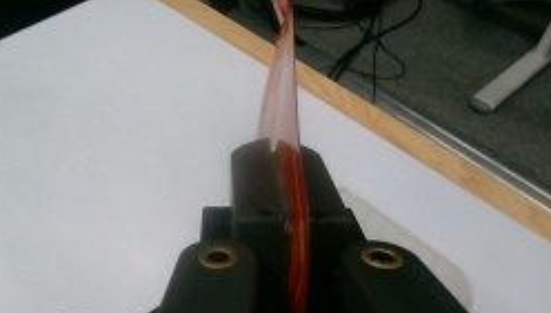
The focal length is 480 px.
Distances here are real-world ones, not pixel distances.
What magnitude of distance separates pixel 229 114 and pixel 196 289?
1.685ft

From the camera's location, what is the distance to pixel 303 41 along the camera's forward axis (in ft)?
5.811

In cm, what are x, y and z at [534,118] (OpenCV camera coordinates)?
(78.2, -11.5, 156.0)

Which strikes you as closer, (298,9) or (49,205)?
(49,205)

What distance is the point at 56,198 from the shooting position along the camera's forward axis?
0.476m

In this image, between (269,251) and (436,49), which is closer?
(269,251)

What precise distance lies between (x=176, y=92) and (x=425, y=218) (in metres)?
0.320

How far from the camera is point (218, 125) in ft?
1.831

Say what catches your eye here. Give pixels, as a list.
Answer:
- thin film [283, 116]

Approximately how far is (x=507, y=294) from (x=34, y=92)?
560 mm

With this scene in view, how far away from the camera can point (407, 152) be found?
1.865ft

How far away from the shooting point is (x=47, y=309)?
1.307 ft

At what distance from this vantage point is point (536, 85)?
166.6 centimetres

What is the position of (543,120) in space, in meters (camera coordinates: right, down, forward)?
(0.803, -0.108, 1.552)

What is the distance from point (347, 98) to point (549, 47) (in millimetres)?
1350

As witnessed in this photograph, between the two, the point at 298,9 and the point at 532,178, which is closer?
the point at 532,178

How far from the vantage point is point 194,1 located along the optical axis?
76.1 cm

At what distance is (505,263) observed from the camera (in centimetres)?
46.3
